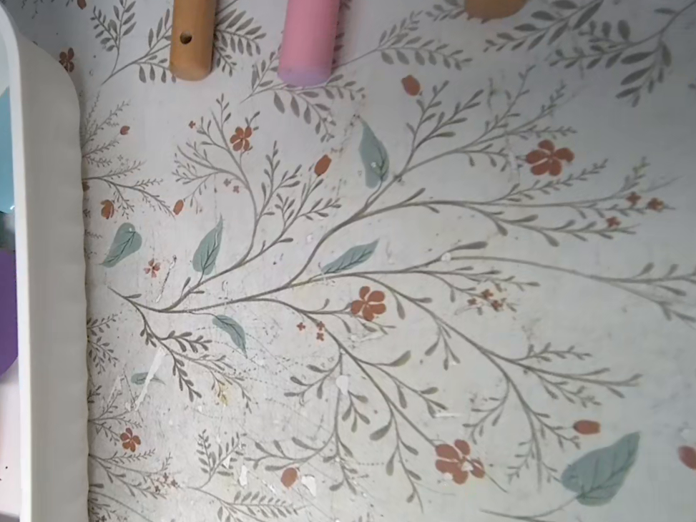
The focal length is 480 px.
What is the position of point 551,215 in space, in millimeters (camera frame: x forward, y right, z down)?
(237, 77, -16)

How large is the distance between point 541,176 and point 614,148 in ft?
0.08

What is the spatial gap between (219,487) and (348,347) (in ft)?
0.34

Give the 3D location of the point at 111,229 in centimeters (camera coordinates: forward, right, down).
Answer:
(27.7, -14.7, -2.0)

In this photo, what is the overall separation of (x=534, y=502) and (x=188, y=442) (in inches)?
6.56

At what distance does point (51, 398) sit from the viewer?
221mm

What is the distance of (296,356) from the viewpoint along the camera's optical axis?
252 millimetres

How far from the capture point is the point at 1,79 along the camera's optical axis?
284 mm

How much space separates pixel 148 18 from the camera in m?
0.28

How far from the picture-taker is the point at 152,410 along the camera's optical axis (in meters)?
0.27

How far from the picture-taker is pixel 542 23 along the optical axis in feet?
0.79

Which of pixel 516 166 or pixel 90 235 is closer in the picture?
pixel 516 166

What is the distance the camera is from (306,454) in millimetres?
249

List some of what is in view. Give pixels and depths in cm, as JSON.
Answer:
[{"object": "floral tablecloth", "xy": [493, 322], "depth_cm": 23.8}]

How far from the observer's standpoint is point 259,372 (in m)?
0.26

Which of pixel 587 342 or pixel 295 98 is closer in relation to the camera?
pixel 587 342

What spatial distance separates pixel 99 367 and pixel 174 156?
13.2cm

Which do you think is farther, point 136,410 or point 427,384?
point 136,410
